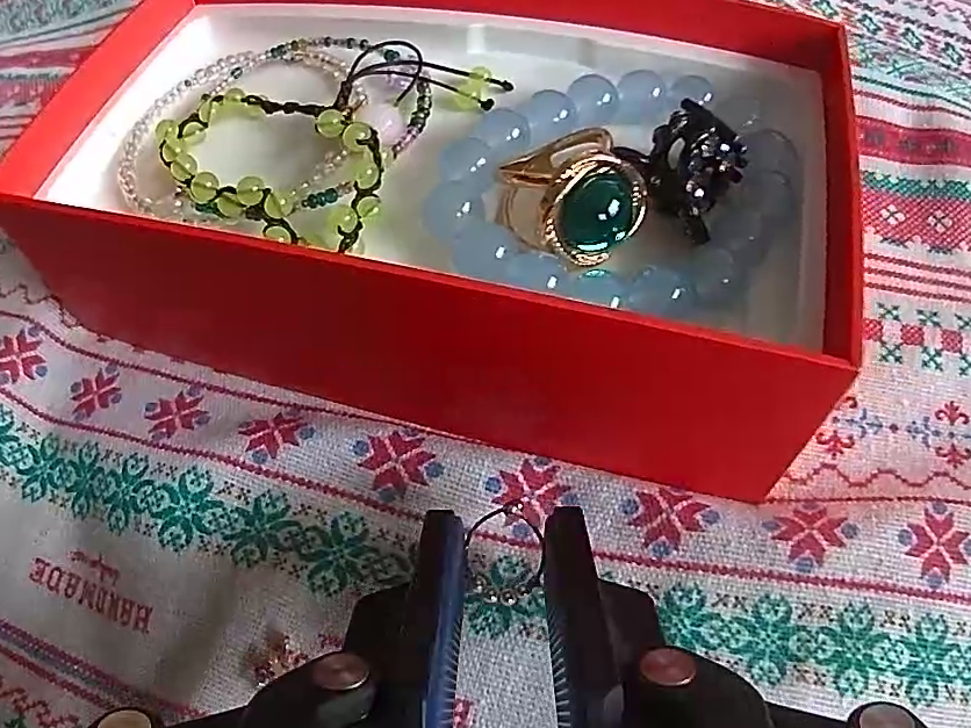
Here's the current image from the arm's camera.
Checking: how far is the green stone @ (596, 214) from my camera right now?

12.6 cm

Width of the green stone @ (596, 214) please.

1.5 cm

